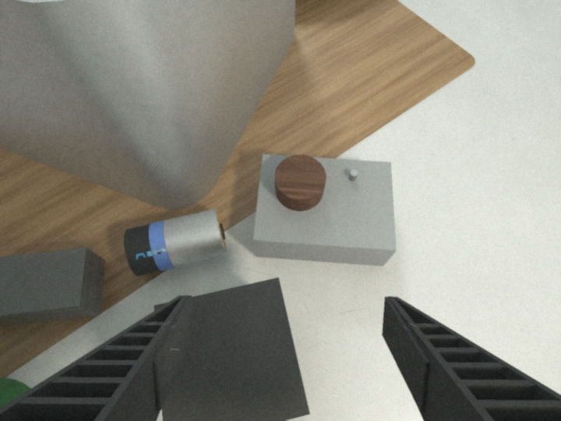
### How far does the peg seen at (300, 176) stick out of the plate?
17 mm

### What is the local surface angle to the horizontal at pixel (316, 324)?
0°

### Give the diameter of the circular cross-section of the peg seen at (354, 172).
5 mm

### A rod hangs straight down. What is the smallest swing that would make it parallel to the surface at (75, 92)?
0°

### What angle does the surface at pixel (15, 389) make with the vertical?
0°

